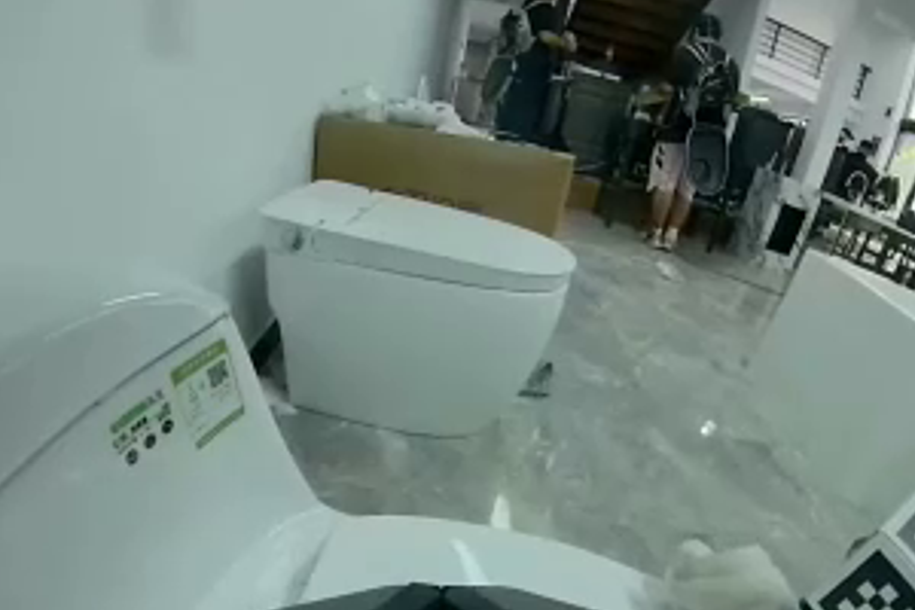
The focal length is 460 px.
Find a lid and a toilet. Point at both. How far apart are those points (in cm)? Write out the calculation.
Lid: at (340, 221), depth ≈ 94.7 cm
Toilet: at (416, 312), depth ≈ 95.7 cm
Gap in the image plane ≈ 25.5 cm
Depth gap = 95.7 − 94.7 = 1.0 cm
Distance = √(gap in the image plane² + depth gap²) = √(25.5² + 1.0²) = 25.5 cm
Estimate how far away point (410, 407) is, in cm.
111.7
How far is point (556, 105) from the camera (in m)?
3.872
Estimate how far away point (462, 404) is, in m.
1.111
